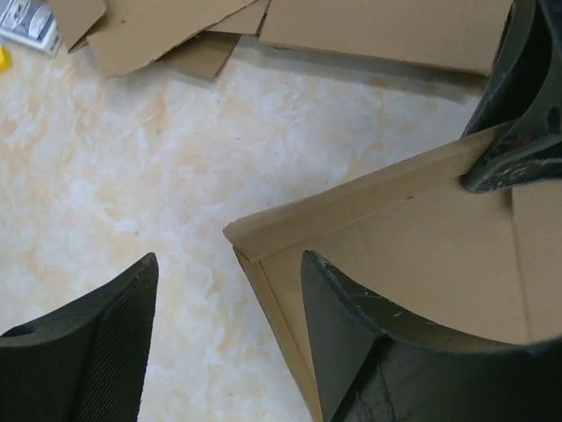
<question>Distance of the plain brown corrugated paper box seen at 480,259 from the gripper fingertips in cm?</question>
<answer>about 14.4 centimeters</answer>
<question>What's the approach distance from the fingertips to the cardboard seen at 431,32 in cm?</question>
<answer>about 20.0 centimeters</answer>
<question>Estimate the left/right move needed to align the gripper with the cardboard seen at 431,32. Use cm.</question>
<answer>right 14.8 centimeters</answer>
